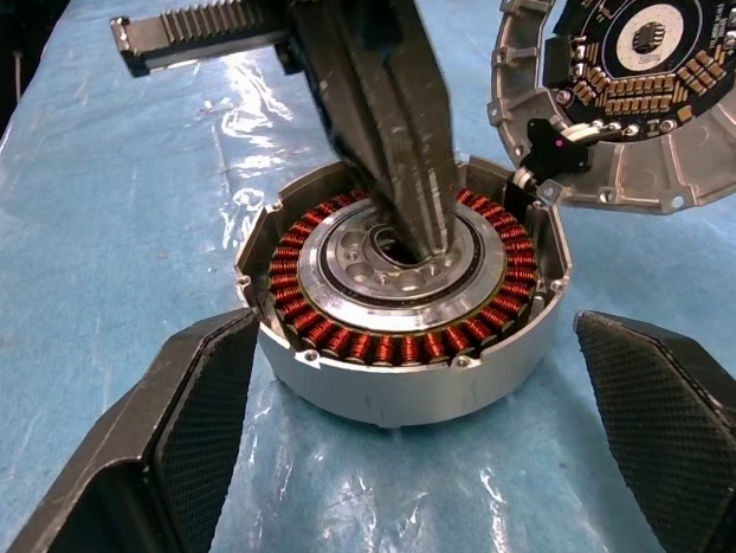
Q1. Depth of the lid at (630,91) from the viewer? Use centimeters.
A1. Along the camera's viewing axis, the lid at (630,91) is 12.0 centimeters out.

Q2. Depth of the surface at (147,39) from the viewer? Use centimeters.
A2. Along the camera's viewing axis, the surface at (147,39) is 11.7 centimeters out.

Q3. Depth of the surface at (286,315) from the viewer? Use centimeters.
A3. Along the camera's viewing axis, the surface at (286,315) is 12.1 centimeters out.

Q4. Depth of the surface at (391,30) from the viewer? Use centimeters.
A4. Along the camera's viewing axis, the surface at (391,30) is 11.2 centimeters out.

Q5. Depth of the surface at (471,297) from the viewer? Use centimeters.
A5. Along the camera's viewing axis, the surface at (471,297) is 11.7 centimeters out.

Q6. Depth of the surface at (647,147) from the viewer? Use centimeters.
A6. Along the camera's viewing axis, the surface at (647,147) is 11.5 centimeters out.

